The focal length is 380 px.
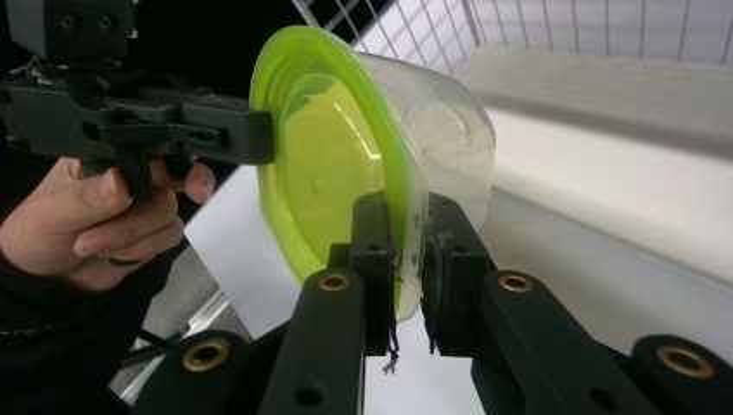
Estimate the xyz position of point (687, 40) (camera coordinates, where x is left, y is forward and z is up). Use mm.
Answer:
(-253, 294, 131)

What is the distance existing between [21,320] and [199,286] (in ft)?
4.51

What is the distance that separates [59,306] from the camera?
24.1 centimetres

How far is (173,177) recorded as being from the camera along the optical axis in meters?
0.21

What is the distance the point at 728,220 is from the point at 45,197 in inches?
14.90

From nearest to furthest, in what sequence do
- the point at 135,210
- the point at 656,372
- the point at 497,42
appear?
the point at 656,372 → the point at 135,210 → the point at 497,42

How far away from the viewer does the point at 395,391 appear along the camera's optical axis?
0.27m

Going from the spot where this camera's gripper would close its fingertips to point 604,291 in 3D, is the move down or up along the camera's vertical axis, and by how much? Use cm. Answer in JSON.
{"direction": "down", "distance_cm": 4.7}

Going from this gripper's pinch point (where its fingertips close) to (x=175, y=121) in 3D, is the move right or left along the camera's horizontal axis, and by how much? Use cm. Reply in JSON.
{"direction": "left", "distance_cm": 9.3}

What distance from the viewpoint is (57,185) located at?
20.4 cm

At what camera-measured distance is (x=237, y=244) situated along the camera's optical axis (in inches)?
17.75

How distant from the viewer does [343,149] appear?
0.427 feet

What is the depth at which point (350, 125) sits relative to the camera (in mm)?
121

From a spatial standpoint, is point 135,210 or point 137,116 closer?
point 137,116

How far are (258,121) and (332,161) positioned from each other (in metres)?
0.04

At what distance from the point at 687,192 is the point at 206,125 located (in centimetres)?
28.0

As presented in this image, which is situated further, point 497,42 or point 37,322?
point 497,42

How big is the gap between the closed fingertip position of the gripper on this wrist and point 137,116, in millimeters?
129

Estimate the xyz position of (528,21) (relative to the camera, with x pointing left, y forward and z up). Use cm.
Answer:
(-17.4, 39.9, 19.9)

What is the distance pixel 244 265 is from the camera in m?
0.42

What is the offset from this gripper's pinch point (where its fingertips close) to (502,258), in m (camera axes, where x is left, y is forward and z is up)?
(-0.094, 0.171, -0.032)

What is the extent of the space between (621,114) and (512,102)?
89mm

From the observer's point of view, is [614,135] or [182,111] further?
[614,135]

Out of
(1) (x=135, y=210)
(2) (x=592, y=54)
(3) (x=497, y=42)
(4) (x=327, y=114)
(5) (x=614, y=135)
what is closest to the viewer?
(4) (x=327, y=114)

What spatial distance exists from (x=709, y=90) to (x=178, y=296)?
1.68 m

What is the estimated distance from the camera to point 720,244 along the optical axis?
0.692 ft

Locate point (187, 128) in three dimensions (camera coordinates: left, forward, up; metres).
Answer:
(0.076, 0.161, 0.034)
